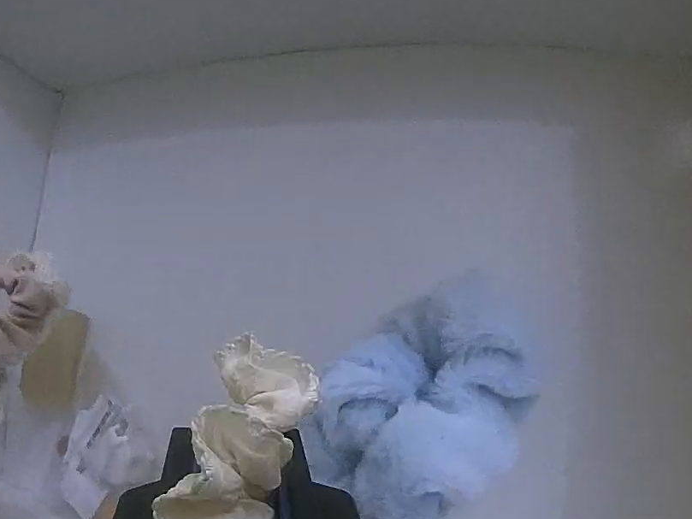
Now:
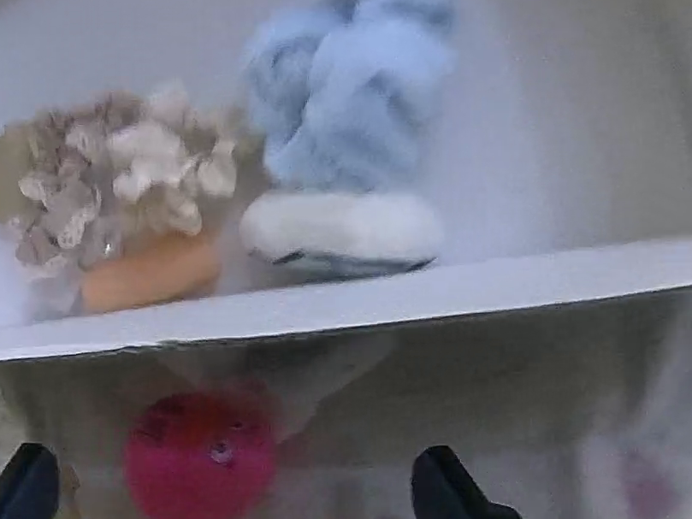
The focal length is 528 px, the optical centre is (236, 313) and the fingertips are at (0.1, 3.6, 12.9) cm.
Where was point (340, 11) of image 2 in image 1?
[424, 361]
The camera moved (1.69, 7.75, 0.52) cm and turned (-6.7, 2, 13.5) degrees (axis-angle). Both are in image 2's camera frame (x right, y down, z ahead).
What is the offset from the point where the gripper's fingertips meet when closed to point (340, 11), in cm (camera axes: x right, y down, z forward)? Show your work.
Match in image 1: (424, 361)
Lens distortion: too large to triangulate
Estimated depth ≈ 13.9 cm
Right of the camera ≈ 3.2 cm
Down from the camera ≈ -9.2 cm
From the fingertips = (right, down, depth) - fingertips = (3.2, -9.2, 13.9) - (0.1, 3.6, 12.9) = (3.1, -12.8, 1.0) cm
Is that point where the fingertips would close? no
